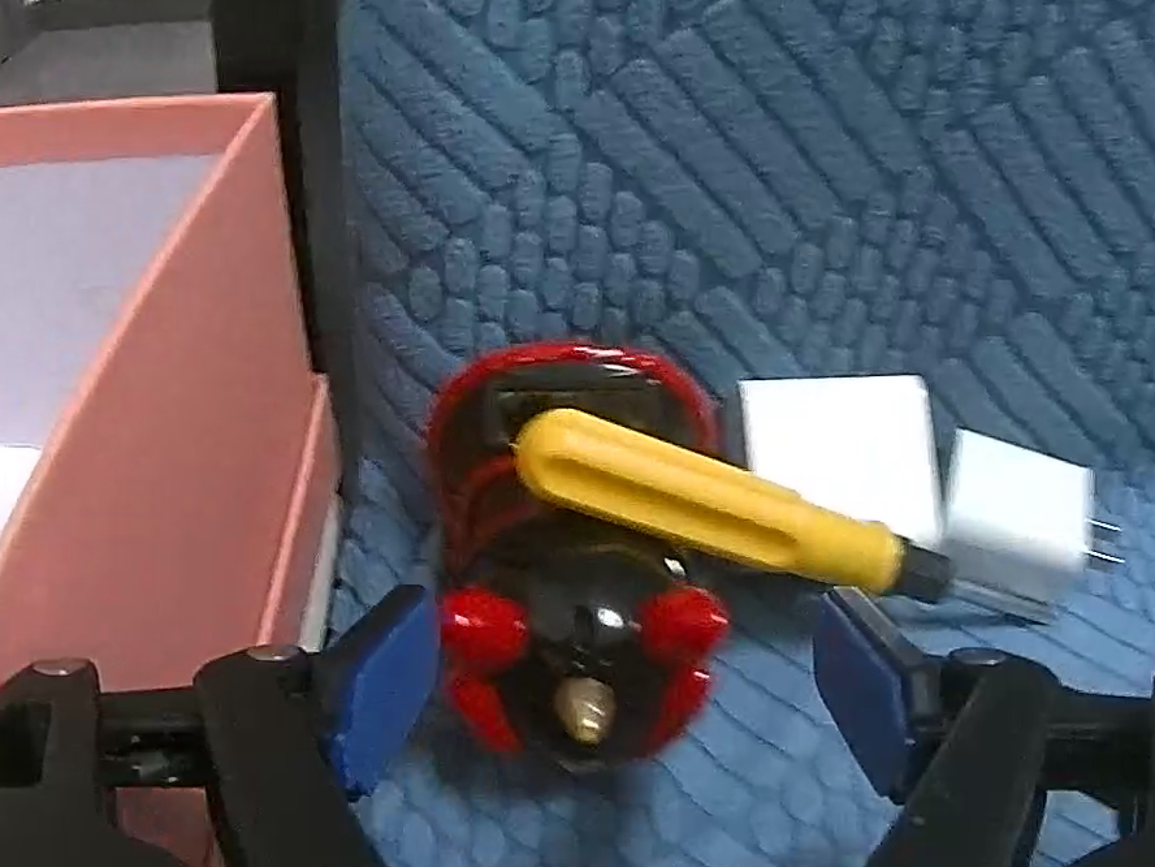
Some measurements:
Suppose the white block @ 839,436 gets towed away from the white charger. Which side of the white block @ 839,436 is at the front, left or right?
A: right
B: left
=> B
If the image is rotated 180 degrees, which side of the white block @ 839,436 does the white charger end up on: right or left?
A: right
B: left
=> B
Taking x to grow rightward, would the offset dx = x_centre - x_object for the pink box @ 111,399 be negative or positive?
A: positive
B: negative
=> A
